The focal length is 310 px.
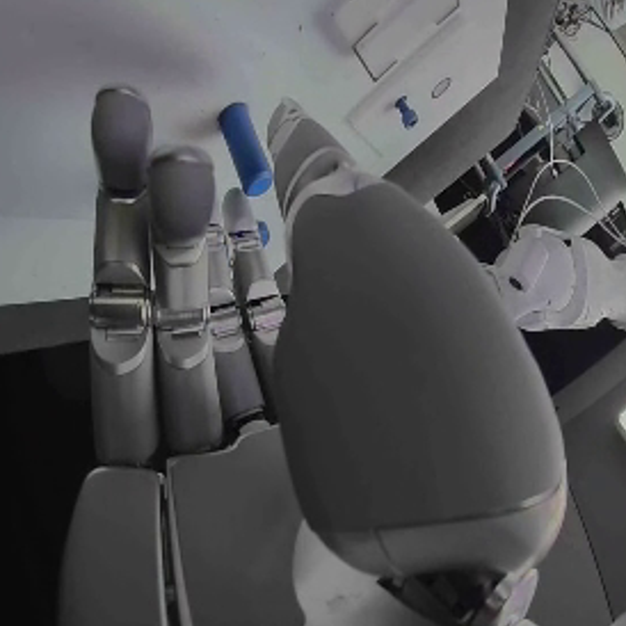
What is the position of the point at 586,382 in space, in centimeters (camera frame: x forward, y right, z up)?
(205.1, 234.6, -61.0)

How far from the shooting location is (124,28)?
0.079m

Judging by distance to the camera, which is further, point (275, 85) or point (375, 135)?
point (375, 135)

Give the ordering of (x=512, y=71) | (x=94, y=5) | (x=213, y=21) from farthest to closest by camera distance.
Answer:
(x=512, y=71), (x=213, y=21), (x=94, y=5)

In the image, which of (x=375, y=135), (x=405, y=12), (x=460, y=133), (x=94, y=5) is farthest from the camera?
(x=460, y=133)

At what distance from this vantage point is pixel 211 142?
156mm

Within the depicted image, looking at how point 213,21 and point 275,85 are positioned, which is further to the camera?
point 275,85

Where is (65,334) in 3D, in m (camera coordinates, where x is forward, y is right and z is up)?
(0.249, -0.244, -0.028)

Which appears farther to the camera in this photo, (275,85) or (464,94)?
(464,94)

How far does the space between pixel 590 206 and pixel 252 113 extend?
5.232 ft

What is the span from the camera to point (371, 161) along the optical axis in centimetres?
29.3

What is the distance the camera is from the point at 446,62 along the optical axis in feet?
0.649

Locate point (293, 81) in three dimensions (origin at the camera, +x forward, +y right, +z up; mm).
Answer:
(152, -12, 105)

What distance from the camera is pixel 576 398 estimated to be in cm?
207.8

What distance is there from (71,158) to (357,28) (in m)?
0.144

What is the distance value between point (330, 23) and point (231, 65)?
5.6 cm

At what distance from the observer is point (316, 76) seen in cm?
15.7

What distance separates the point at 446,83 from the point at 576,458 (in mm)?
2705

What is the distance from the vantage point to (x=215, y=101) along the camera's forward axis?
0.133 metres

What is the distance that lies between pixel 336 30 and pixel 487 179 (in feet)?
4.686

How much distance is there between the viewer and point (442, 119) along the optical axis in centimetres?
29.6

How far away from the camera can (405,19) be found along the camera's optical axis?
0.124 meters

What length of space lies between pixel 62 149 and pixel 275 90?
0.113m
